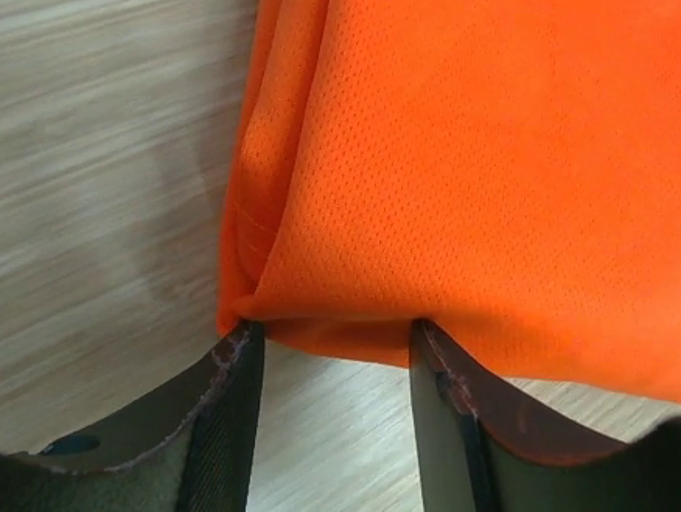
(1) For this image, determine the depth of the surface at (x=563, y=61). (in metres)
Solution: Looks like 0.158 metres.
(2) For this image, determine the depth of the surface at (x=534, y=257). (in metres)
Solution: Looks like 0.148 metres.
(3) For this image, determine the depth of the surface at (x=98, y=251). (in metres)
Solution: Looks like 0.140 metres.
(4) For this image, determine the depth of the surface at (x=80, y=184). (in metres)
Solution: Looks like 0.138 metres.
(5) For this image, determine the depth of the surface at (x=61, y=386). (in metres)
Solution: Looks like 0.137 metres.
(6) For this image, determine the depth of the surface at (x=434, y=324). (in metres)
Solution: Looks like 0.135 metres.
